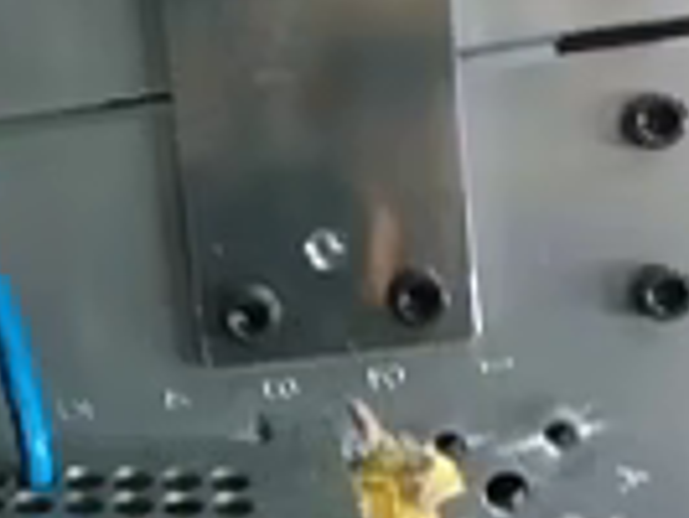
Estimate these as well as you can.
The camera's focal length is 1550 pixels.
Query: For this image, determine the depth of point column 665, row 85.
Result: approximately 28.9 cm
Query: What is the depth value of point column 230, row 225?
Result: approximately 28.7 cm
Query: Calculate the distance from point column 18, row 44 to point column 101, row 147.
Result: approximately 2.4 cm
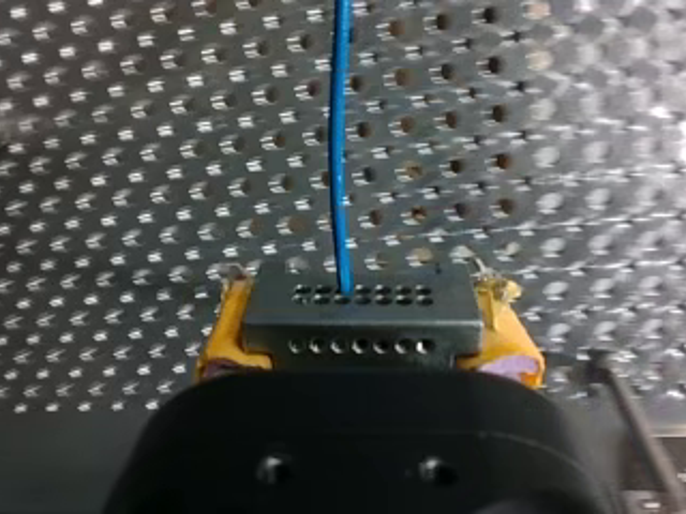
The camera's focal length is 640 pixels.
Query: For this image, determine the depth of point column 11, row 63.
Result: approximately 31.0 cm
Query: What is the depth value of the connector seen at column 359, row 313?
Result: approximately 11.7 cm
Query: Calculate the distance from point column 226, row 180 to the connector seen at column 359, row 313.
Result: approximately 20.2 cm
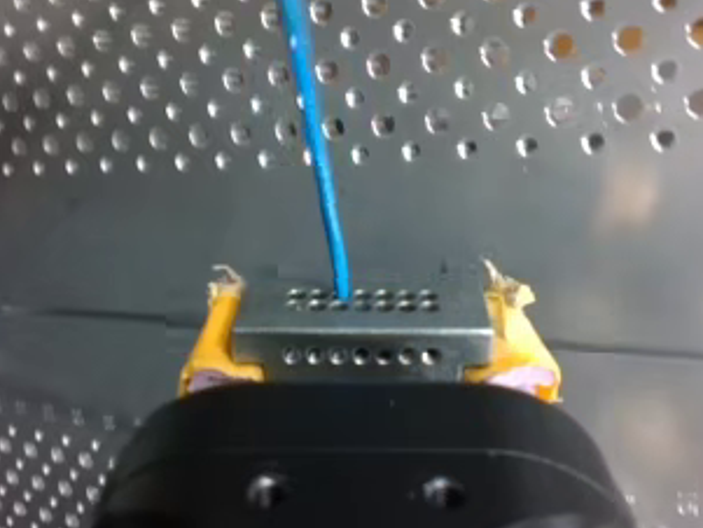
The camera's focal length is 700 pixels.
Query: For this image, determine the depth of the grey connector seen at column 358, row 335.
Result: approximately 11.5 cm
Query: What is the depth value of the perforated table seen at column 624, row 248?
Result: approximately 22.4 cm
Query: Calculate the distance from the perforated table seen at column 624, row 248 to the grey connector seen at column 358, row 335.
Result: approximately 14.0 cm
